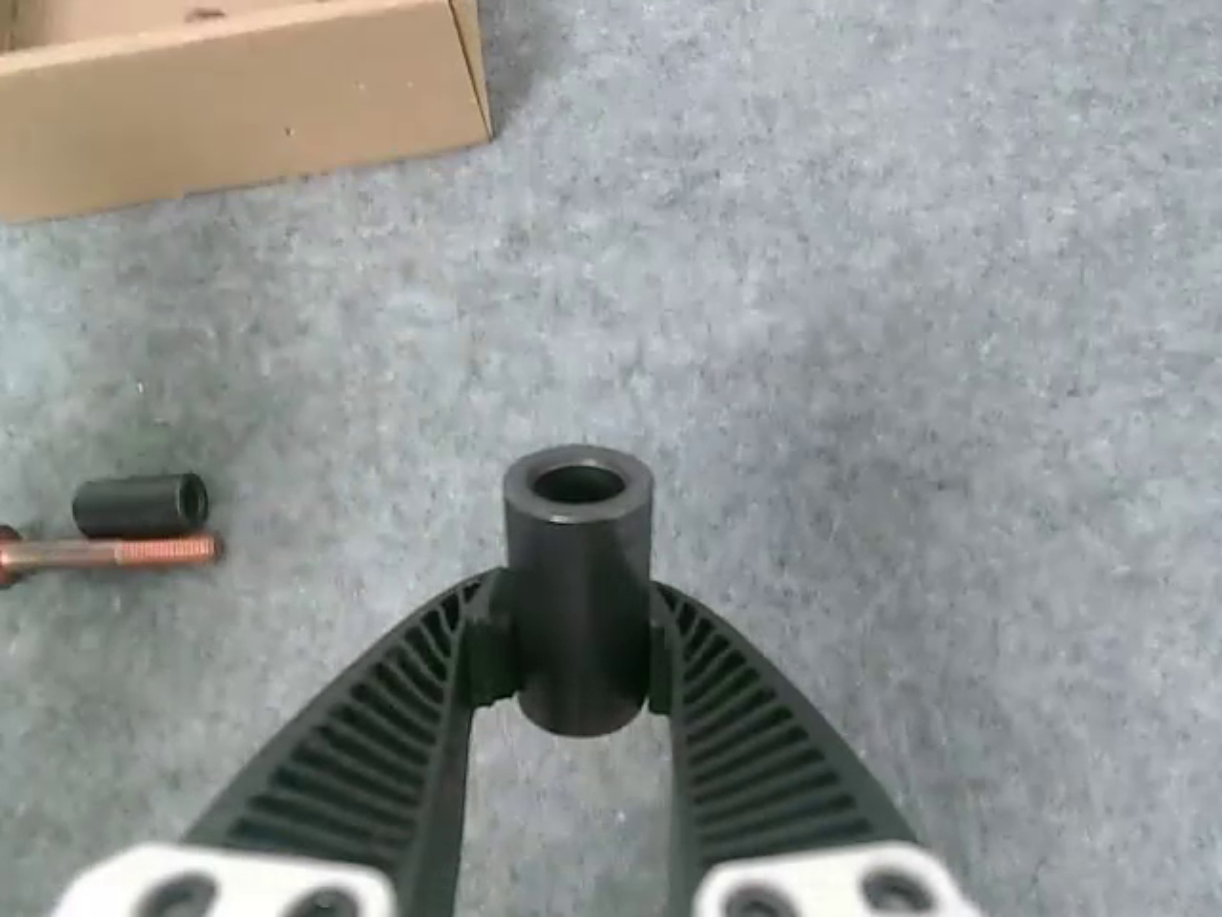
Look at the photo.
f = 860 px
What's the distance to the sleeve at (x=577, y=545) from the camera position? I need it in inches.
~4.4 in
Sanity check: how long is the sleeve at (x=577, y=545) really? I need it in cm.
~4.3 cm
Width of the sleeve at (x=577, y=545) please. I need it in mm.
~18 mm
